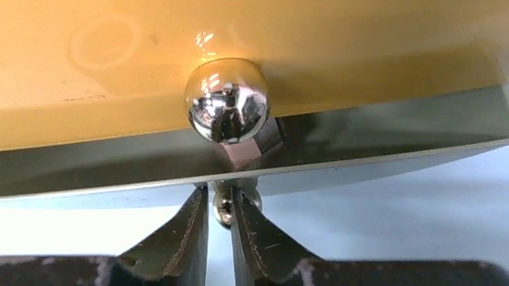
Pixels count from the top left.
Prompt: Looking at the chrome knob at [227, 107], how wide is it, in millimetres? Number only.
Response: 20

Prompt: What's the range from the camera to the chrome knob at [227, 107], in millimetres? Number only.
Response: 81

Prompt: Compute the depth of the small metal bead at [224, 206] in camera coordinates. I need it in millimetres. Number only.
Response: 139

